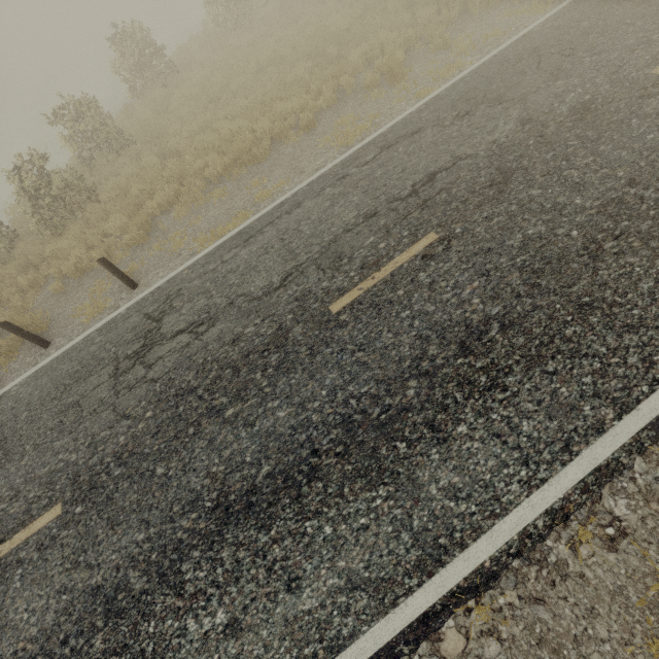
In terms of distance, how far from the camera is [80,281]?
8805 mm

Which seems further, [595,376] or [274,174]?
[274,174]

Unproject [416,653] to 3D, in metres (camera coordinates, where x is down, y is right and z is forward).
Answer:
(3.26, 0.87, 3.31)

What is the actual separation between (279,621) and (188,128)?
1301cm

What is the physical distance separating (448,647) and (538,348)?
11.2ft

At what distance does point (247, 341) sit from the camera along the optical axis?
567cm

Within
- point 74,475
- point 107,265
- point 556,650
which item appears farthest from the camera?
point 107,265

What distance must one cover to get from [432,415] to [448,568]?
1.60m

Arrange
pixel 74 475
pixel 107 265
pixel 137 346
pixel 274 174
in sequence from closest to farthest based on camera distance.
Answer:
pixel 74 475 → pixel 137 346 → pixel 107 265 → pixel 274 174

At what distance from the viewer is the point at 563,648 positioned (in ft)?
10.0

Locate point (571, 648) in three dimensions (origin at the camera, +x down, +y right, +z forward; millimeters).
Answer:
(2939, 2237, 3039)

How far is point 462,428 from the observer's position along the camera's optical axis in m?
4.04

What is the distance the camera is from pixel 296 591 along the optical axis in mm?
3709

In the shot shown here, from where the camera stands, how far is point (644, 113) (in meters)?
5.64

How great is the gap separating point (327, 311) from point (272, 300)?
1.17m

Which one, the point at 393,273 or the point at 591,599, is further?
the point at 393,273

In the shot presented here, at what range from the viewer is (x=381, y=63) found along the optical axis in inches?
347

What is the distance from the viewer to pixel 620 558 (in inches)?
127

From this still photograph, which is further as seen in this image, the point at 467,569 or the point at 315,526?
the point at 315,526

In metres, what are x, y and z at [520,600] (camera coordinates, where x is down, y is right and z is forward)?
(2.70, 1.90, 3.28)

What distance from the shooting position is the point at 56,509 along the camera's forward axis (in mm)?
5082

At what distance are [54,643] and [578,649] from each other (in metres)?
5.93

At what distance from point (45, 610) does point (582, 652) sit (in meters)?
6.26
